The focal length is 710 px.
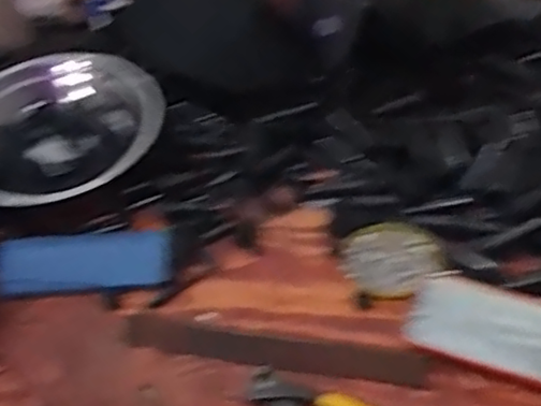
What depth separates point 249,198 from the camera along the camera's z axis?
2.464 feet

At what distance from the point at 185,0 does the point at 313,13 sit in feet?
0.541

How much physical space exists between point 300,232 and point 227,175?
11.4 cm

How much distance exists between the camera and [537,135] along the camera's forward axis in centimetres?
71.1

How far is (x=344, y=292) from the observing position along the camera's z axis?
0.654 m

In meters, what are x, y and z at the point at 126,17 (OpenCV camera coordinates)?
(-0.199, -0.255, 0.968)

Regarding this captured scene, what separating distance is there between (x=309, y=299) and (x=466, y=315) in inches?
5.47

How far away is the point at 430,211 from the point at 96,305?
0.339 metres

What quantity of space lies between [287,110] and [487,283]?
29.7 cm

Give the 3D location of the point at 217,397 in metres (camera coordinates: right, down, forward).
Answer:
(-0.044, 0.163, 0.589)

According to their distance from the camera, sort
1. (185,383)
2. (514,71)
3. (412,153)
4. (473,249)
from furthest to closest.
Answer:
(514,71) > (412,153) > (473,249) > (185,383)

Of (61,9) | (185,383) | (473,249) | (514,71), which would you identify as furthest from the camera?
(61,9)

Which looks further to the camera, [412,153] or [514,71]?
[514,71]

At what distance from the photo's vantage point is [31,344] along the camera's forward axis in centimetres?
64.4

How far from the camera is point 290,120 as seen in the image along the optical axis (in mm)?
782

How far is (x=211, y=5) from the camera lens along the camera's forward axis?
0.885 metres

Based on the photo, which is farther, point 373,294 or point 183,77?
point 183,77

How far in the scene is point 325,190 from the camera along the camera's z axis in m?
0.747

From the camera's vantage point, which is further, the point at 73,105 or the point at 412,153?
the point at 73,105

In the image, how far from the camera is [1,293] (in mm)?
673

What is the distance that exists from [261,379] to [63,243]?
0.820 ft

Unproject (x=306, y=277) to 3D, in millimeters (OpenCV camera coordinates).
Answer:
(34, 71, 672)

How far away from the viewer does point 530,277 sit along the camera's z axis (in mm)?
639
